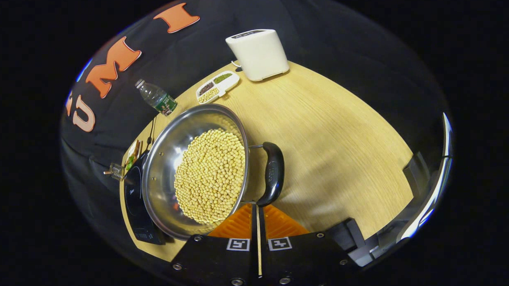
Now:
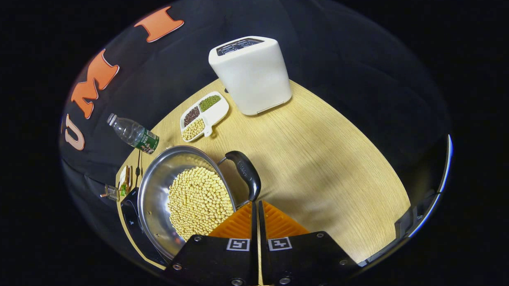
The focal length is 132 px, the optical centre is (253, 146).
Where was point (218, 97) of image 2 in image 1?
[230, 74]
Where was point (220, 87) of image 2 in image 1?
[232, 67]
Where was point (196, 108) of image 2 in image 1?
[211, 83]
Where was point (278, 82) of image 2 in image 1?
[278, 58]
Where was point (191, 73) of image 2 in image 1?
[206, 59]
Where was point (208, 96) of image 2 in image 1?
[221, 74]
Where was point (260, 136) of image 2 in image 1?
[264, 94]
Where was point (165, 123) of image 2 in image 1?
[181, 98]
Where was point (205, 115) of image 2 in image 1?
[219, 85]
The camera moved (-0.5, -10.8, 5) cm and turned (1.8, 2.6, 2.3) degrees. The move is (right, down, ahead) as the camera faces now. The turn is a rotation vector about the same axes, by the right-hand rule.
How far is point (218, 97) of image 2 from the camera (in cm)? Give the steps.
Same point in image 1: (230, 74)
Lens distortion: too large to triangulate
Estimated depth ≈ 34.4 cm
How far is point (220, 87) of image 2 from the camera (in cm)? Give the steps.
Same point in image 1: (232, 67)
Lens distortion: too large to triangulate
Estimated depth ≈ 41.2 cm
